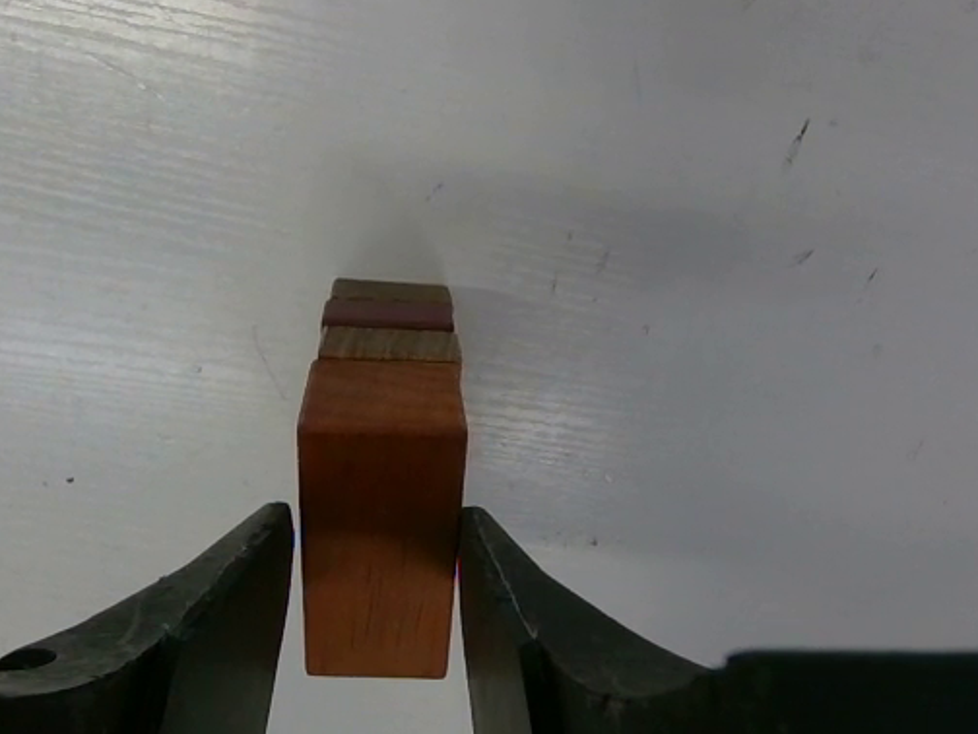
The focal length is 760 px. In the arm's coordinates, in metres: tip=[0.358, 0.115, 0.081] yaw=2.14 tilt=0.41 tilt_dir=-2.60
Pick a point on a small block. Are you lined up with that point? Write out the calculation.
Small block: at (342, 342)
Going straight down, the gripper lands at: (371, 523)
Gap right in the image ≈ -0.006 m
Gap up in the image ≈ 0.028 m
Image right, in the arm's axes = (cos(yaw), sin(yaw)) = (cos(2.14), sin(2.14)) = (-0.539, 0.842)
Image up, in the arm's axes = (-sin(yaw), cos(yaw)) = (-0.842, -0.539)
Move = gap right × image right + gap up × image up = -0.006 × (-0.539, 0.842) + 0.028 × (-0.842, -0.539) = (-0.020, -0.020) m
Goal = tip + move = (0.358, 0.115) + (-0.020, -0.020) = (0.338, 0.095) m
Distance to move = √((-0.020)² + (-0.020)²) = 0.028 m
Lined up (within 0.02 m)? 0.028 ≥ 0.02, so no
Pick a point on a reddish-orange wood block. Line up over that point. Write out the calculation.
Reddish-orange wood block: at (381, 426)
Going straight down, the gripper lands at: (371, 523)
Gap right in the image ≈ 0.003 m
Gap up in the image ≈ 0.024 m
Image right, in the arm's axes = (cos(yaw), sin(yaw)) = (cos(2.14), sin(2.14)) = (-0.539, 0.842)
Image up, in the arm's axes = (-sin(yaw), cos(yaw)) = (-0.842, -0.539)
Move = gap right × image right + gap up × image up = 0.003 × (-0.539, 0.842) + 0.024 × (-0.842, -0.539) = (-0.022, -0.010) m
Goal = tip + move = (0.358, 0.115) + (-0.022, -0.010) = (0.336, 0.105) m
Distance to move = √((-0.022)² + (-0.010)²) = 0.024 m
Lined up before the move (within 0.02 m)? 0.024 ≥ 0.02, so no
